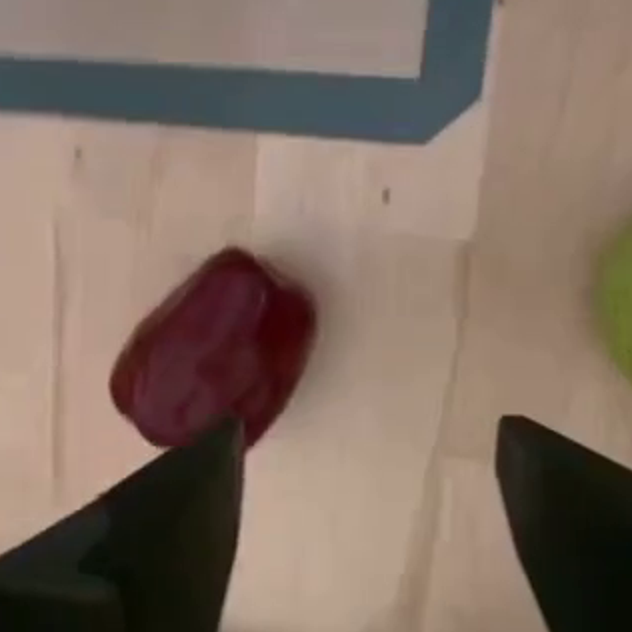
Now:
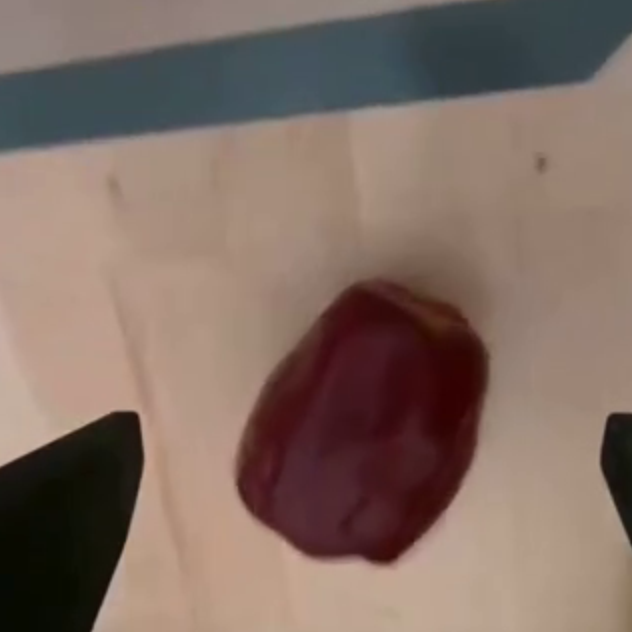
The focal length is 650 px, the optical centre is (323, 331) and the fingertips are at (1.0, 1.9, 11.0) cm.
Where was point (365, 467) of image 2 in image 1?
[204, 366]
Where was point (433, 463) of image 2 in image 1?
[256, 371]
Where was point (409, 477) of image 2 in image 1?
[237, 381]
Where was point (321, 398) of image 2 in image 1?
[184, 318]
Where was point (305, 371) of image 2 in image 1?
[178, 298]
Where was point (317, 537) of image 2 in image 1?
[157, 421]
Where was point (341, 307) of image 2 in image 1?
[217, 259]
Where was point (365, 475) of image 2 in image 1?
[203, 372]
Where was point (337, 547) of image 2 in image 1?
[170, 432]
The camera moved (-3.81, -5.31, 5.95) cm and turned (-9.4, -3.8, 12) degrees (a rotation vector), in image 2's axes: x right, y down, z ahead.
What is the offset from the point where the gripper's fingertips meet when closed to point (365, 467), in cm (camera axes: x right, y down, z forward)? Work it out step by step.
Same point in image 1: (204, 366)
Lens distortion: small
Without the rotation = (204, 366) rotated by (9.4, 3.8, -12) degrees = (246, 279)
Disparity in y = 279 - 467 = -188 px
Pixels from centre = 279 - 331 = -52 px
Depth = (focal length * move down - pixels from centre * move ahead) / disparity = (650 * (-5.31) - (-52) * 5.95) / (-188) = (-3451.5 - (-309.4)) / (-188) = -3142.1 / (-188) = 16.7 cm
Right of the camera = (x - centre x) * depth / focal length = (365 - 323) * 16.7 / 650 = 1.1 cm
Down from the camera = (y - centre y) * depth / focal length = (467 - 331) * 16.7 / 650 = 3.5 cm
From the fingertips = (right, down, depth) - fingertips = (1.1, 3.5, 16.7) - (1.0, 1.9, 11.0) = (0.1, 1.6, 5.7) cm
Is that point where the fingertips would close? no
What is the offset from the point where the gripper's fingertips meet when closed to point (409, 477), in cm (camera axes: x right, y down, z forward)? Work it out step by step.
Same point in image 1: (237, 381)
Lens distortion: small
Without the rotation = (237, 381) rotated by (9.4, 3.8, -12) degrees = (281, 287)
Disparity in y = 287 - 477 = -190 px
Pixels from centre = 287 - 331 = -44 px
Depth = (focal length * move down - pixels from centre * move ahead) / disparity = (650 * (-5.31) - (-44) * 5.95) / (-190) = (-3451.5 - (-261.8)) / (-190) = -3189.7 / (-190) = 16.8 cm
Right of the camera = (x - centre x) * depth / focal length = (409 - 323) * 16.8 / 650 = 2.2 cm
Down from the camera = (y - centre y) * depth / focal length = (477 - 331) * 16.8 / 650 = 3.8 cm
From the fingertips = (right, down, depth) - fingertips = (2.2, 3.8, 16.8) - (1.0, 1.9, 11.0) = (1.2, 1.9, 5.8) cm
Is that point where the fingertips would close? no
